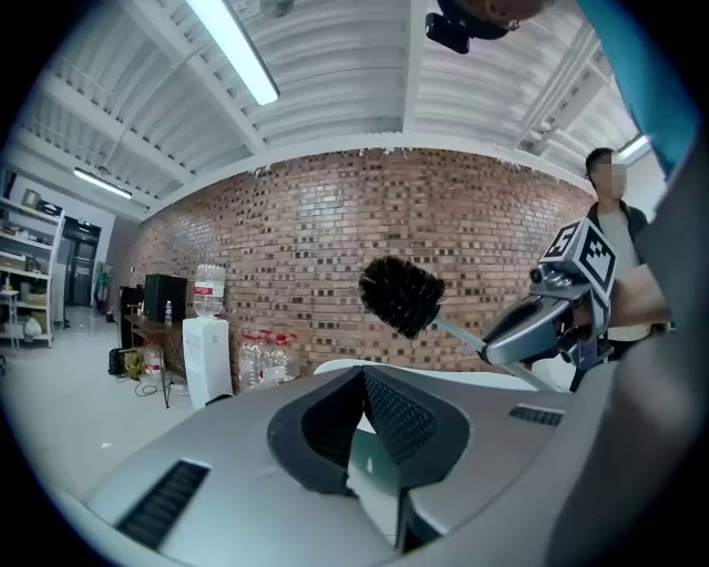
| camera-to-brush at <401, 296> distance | 17.3 centimeters |
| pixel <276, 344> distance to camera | 100.6 centimeters |
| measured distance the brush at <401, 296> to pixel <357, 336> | 109.2 centimeters |
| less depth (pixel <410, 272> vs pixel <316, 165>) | pixel <410, 272> |
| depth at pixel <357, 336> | 118.5 centimeters |
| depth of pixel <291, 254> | 132.7 centimeters |
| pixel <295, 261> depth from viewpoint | 131.5 centimeters |
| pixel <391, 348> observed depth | 114.5 centimeters |
